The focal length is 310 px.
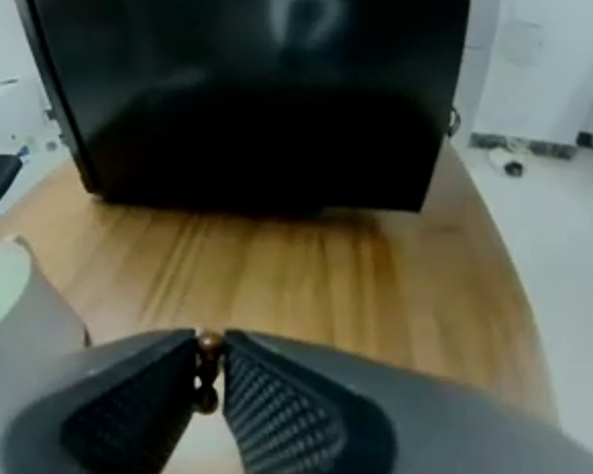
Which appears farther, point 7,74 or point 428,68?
point 7,74

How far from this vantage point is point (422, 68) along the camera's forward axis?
19.8 cm

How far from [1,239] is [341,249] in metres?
0.387

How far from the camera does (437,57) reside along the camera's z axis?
7.54 inches

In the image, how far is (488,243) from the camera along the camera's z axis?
0.300 m

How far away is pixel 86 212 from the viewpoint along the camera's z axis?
30.4 cm

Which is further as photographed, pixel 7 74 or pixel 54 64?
pixel 7 74

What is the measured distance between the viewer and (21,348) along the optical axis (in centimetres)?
13.4

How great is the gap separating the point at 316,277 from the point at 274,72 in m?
0.169

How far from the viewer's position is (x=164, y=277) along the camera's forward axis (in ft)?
0.837

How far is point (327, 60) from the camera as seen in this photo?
0.647 ft

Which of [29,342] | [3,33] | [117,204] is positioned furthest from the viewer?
[3,33]

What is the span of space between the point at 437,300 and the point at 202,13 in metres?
0.284

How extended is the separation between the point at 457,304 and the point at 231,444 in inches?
7.77

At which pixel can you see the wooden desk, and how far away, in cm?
[428, 287], 26.4 cm

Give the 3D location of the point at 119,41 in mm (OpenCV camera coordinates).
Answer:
(-134, -155, 183)

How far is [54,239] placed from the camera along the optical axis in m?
0.271

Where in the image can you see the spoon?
(206,373)

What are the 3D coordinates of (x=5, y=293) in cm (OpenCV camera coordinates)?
(-16.2, 4.1, 12.6)
